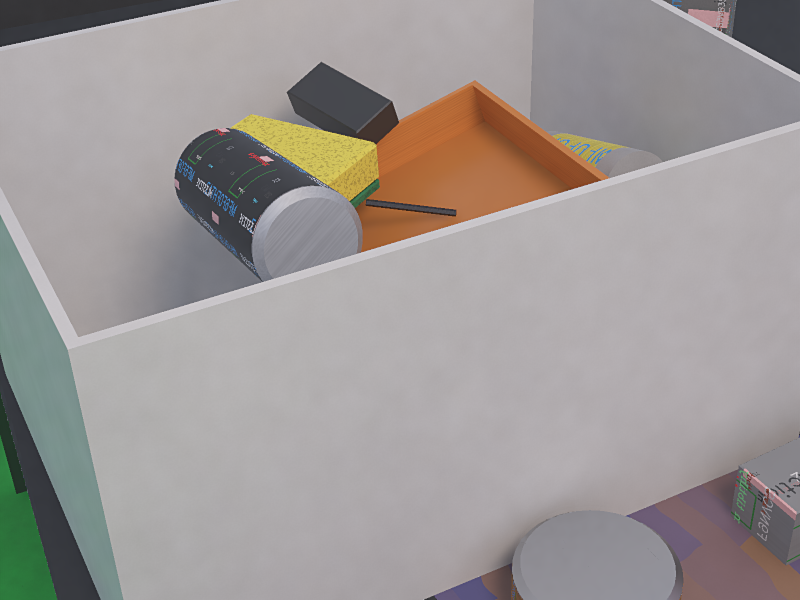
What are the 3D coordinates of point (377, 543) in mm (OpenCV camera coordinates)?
(-11, 120, 633)

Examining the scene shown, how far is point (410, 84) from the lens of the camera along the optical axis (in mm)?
864

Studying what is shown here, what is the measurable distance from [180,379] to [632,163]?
30.5 cm

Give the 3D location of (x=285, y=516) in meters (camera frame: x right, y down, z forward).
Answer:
(-0.053, 0.100, 0.594)

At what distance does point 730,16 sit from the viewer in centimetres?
81.4

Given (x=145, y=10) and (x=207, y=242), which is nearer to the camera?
(x=207, y=242)

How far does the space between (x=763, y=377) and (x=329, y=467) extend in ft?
0.870

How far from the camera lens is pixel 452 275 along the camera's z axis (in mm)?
565

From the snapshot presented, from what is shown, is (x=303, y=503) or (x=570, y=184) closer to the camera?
(x=303, y=503)

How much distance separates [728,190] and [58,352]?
0.321m

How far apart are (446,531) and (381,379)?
116 millimetres

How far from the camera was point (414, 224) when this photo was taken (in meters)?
0.723

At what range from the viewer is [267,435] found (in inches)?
22.16

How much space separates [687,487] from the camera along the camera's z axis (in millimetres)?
732

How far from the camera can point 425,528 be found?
25.35 inches

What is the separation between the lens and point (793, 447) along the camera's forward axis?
2.304 feet

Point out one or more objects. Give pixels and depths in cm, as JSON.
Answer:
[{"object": "can", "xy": [264, 205], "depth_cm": 56.6}, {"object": "box", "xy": [342, 105], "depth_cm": 75.7}]

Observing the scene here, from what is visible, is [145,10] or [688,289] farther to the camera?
[145,10]
